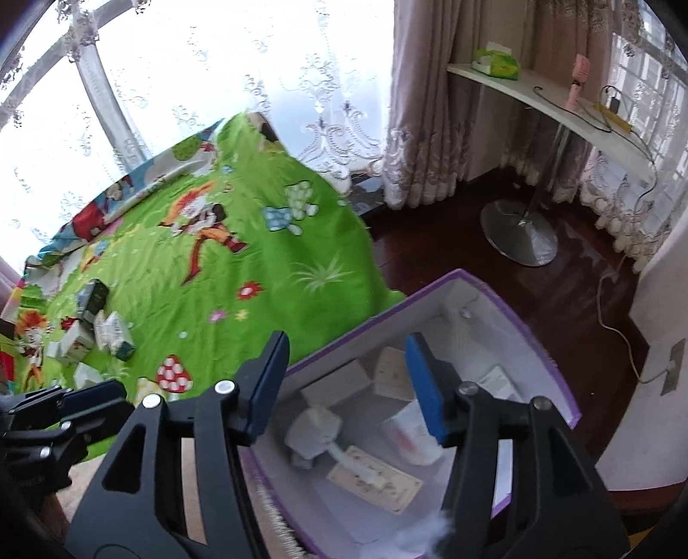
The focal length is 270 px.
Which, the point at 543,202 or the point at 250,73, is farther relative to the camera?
the point at 543,202

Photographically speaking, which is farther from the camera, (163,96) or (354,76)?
(354,76)

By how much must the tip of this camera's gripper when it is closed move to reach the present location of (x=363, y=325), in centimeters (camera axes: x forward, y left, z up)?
(13.8, -1.5, -2.2)

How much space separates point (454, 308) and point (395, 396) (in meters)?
0.143

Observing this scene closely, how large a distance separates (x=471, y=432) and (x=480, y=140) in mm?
1269

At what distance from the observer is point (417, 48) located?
537mm

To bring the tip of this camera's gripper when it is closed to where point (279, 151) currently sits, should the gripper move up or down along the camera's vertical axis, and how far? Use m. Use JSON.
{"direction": "up", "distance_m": 0.204}

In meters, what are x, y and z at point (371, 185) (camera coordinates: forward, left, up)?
(1.174, -0.108, 0.381)

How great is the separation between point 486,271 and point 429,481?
91.1 cm

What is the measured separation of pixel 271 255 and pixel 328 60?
0.658 meters

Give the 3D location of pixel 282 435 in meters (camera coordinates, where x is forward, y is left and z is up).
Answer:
(0.271, 0.080, -0.205)

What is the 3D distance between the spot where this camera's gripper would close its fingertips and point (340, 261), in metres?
0.189

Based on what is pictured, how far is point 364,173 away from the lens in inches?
43.24

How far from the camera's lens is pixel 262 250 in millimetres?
343

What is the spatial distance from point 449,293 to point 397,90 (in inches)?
28.27

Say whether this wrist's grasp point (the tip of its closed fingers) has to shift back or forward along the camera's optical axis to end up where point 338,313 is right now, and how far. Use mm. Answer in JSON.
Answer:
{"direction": "forward", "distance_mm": 154}

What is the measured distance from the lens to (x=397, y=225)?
1.146 m

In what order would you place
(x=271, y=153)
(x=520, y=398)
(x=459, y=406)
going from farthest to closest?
(x=271, y=153) > (x=520, y=398) > (x=459, y=406)

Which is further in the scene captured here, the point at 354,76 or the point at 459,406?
the point at 354,76

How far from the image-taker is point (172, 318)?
0.974 ft

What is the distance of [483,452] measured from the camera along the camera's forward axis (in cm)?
4.8

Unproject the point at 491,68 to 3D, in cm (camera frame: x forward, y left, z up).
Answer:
(51.3, -41.4, 57.5)

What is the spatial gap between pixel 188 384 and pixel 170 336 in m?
0.075

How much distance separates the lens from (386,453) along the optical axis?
0.248 meters

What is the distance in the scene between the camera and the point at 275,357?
9.7cm

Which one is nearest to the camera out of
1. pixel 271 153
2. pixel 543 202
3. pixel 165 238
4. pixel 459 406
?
pixel 459 406

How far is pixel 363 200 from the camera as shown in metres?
1.150
